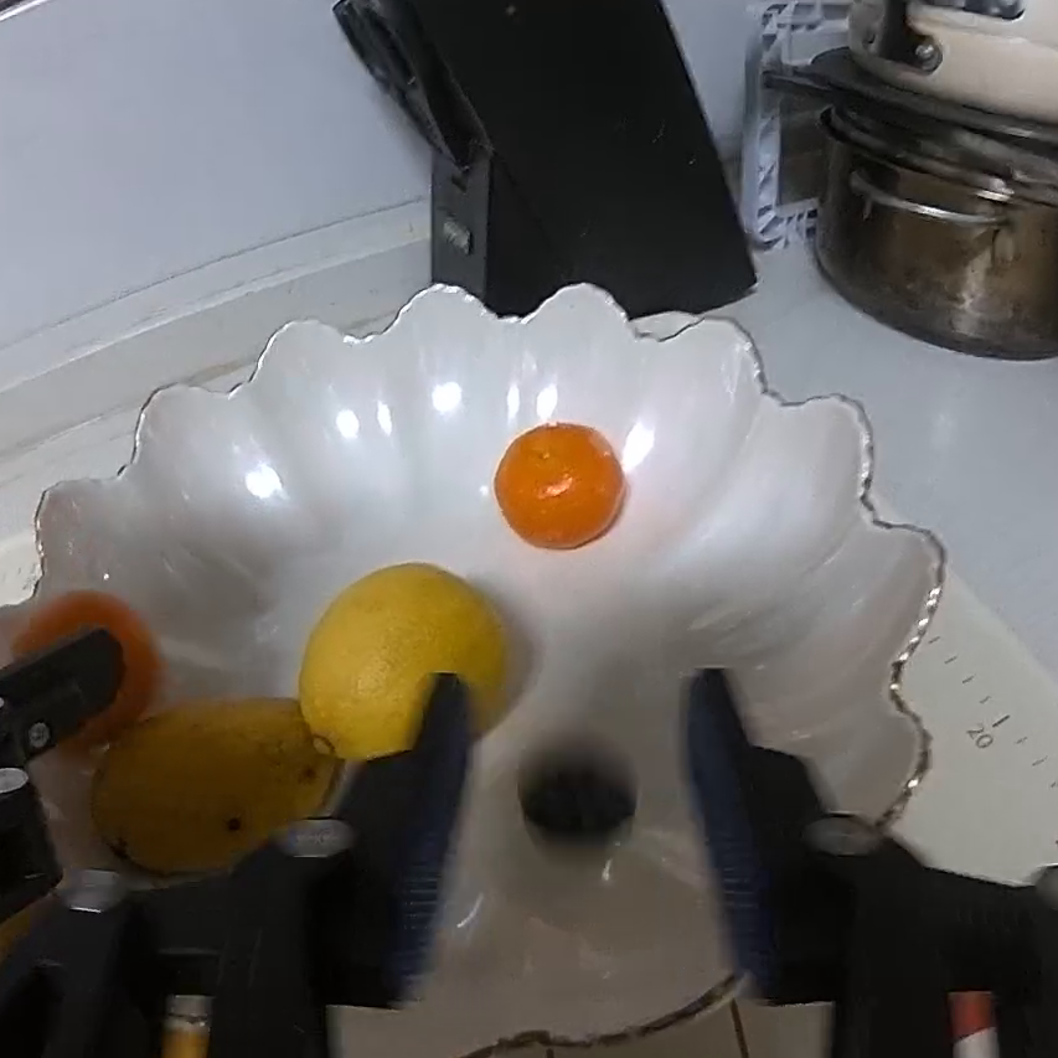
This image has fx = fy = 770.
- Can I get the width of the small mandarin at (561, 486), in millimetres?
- About 46mm
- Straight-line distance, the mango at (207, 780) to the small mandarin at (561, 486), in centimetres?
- About 14.9cm
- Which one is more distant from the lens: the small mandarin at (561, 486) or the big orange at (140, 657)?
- The small mandarin
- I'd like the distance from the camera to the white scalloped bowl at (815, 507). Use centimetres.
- About 23.3cm
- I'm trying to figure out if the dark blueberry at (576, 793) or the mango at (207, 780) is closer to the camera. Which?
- The mango
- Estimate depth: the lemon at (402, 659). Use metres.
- About 0.190m
